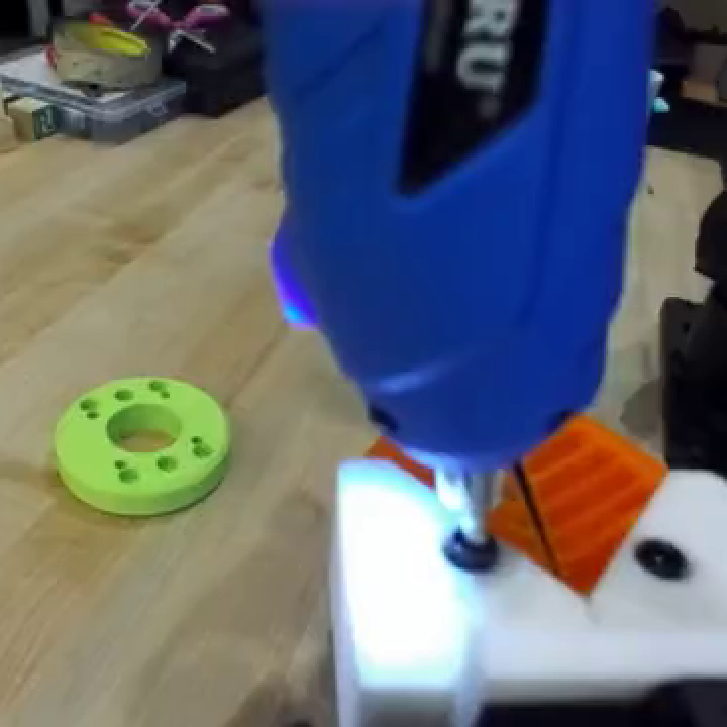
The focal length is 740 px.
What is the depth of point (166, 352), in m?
0.457
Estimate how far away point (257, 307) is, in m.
0.507
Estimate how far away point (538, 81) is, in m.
0.073
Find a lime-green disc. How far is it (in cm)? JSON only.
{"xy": [142, 433], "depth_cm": 39.4}
